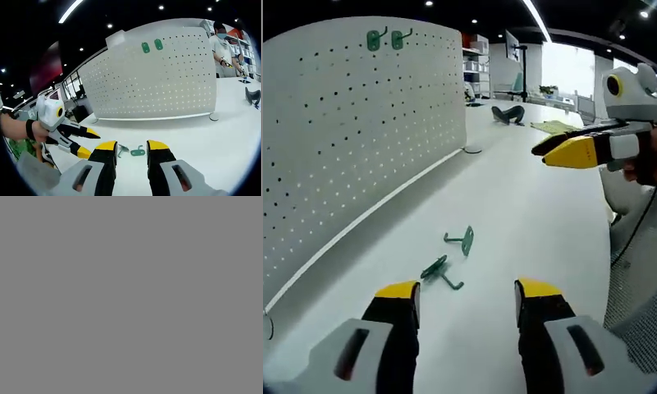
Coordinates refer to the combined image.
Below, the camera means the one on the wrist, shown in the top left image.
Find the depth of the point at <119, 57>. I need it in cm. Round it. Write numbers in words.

Thirty-four centimetres

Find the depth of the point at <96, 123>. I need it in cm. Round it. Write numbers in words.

Fifty-one centimetres

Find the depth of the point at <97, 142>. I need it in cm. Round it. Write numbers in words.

Thirty-three centimetres

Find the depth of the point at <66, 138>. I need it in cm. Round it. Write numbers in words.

Fifteen centimetres

